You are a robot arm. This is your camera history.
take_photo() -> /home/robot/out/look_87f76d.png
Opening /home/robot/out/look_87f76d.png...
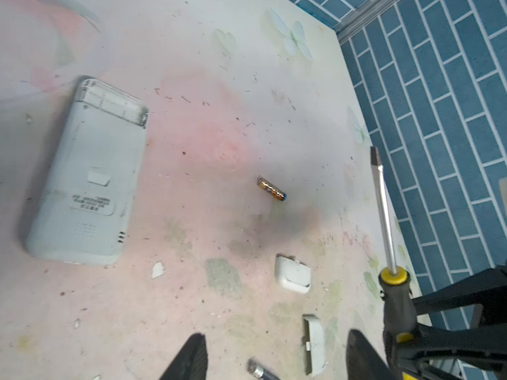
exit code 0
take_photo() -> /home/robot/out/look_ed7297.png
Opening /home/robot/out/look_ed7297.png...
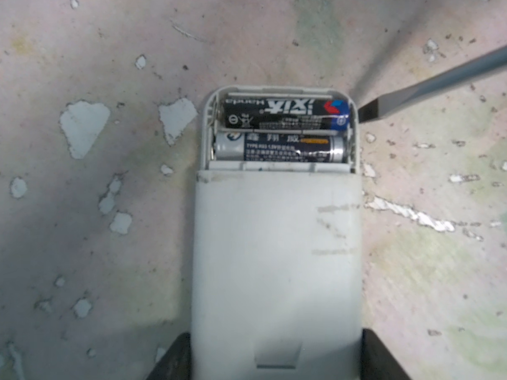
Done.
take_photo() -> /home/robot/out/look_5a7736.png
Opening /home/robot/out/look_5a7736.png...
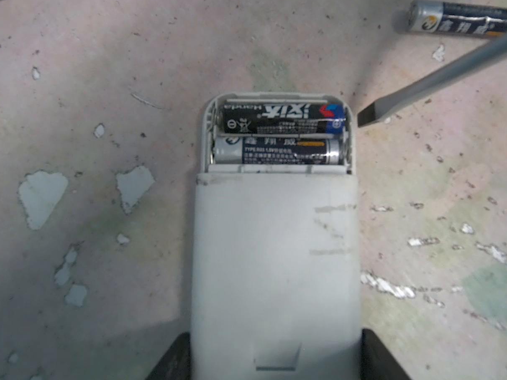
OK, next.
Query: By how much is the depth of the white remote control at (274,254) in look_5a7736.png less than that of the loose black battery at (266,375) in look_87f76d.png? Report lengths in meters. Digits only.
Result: 0.179
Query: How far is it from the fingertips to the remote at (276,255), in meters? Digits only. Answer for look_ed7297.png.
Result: 0.031
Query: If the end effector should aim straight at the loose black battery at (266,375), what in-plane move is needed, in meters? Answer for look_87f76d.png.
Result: 0.004 left / 0.184 down
